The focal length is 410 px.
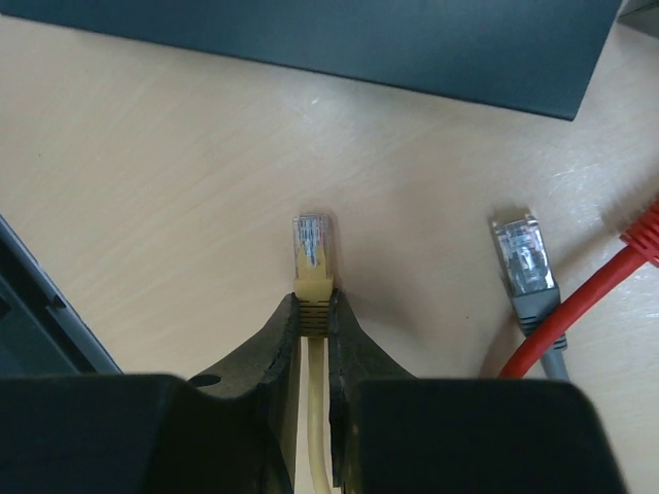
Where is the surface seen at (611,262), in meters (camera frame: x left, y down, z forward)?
(-0.075, 0.004, 0.109)

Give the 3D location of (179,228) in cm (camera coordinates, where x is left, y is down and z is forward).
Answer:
(6.1, -0.8, 16.3)

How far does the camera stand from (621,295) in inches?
4.73

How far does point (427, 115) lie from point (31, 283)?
215 mm

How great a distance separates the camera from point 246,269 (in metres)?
0.160

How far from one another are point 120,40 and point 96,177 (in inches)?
2.21

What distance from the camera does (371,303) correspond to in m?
0.148

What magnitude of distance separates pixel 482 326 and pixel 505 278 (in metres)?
0.020

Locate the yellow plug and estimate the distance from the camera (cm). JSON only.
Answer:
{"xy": [312, 245], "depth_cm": 13.4}

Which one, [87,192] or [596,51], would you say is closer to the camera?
[596,51]

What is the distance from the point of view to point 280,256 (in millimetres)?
153

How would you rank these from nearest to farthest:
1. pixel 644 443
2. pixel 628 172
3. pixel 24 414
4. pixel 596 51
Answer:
pixel 24 414 < pixel 596 51 < pixel 628 172 < pixel 644 443

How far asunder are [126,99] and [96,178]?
0.039 metres

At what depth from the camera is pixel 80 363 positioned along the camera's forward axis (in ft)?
0.716

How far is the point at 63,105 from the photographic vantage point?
15.7cm

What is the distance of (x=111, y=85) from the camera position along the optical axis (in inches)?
5.76

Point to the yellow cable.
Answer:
[312, 422]

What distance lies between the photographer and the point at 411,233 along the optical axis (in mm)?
133

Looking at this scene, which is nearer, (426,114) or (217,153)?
(426,114)
